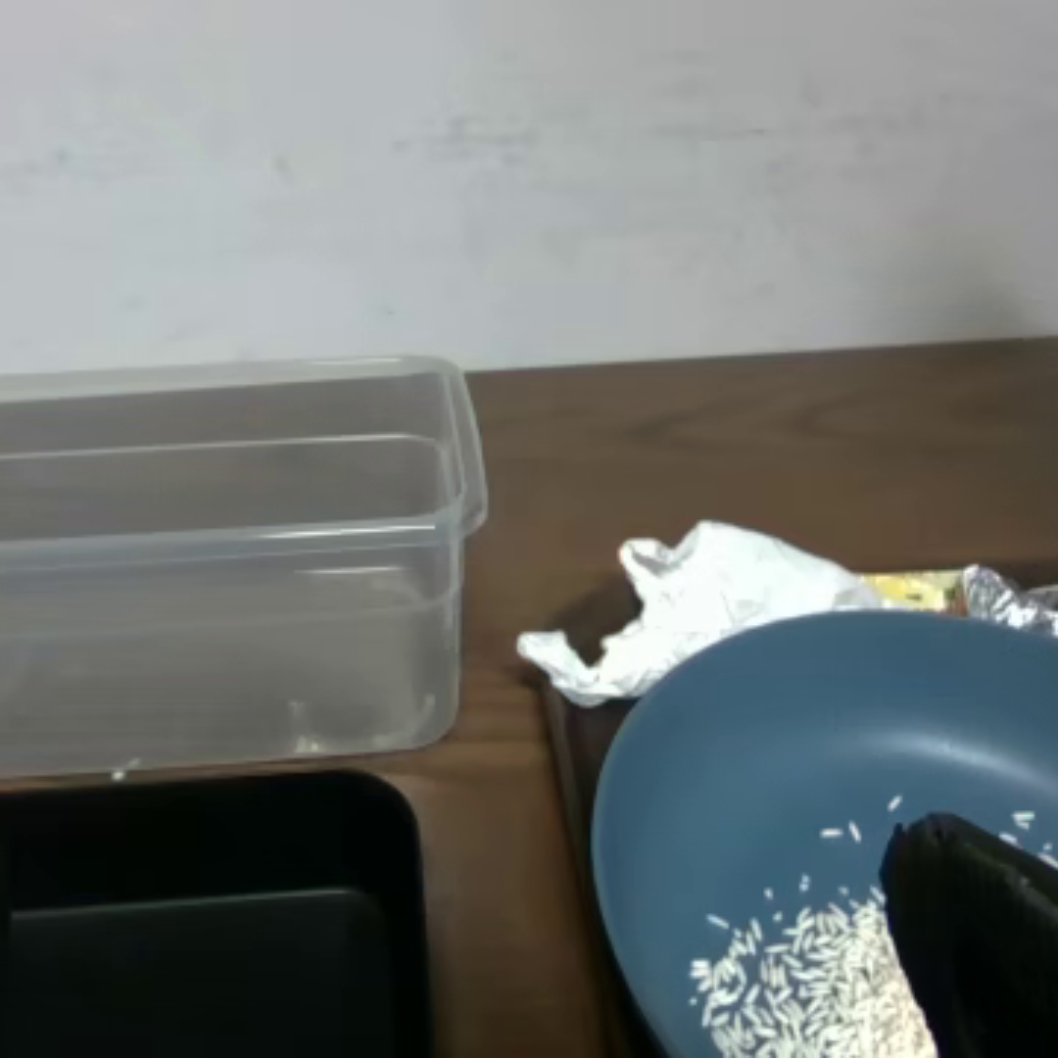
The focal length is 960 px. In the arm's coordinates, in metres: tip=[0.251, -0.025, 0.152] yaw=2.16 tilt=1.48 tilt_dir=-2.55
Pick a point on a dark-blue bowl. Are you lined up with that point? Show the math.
Dark-blue bowl: at (841, 709)
Where the gripper would land if it went straight down: below the picture
Offset right in the picture ≈ 0.129 m
Offset up in the picture ≈ 0.171 m
Picture right, in the arm's axes = (cos(yaw), sin(yaw)) = (cos(2.16), sin(2.16)) = (-0.556, 0.831)
Picture up, in the arm's axes = (-sin(yaw), cos(yaw)) = (-0.831, -0.556)
Move = offset right × picture right + offset up × picture up = 0.129 × (-0.556, 0.831) + 0.171 × (-0.831, -0.556) = (-0.214, 0.012) m
Target = tip + move = (0.251, -0.025) + (-0.214, 0.012) = (0.037, -0.013) m
Length of the move = √((-0.214)² + 0.012²) = 0.214 m
Lined up (within 0.02 m)? 0.214 ≥ 0.02, so no
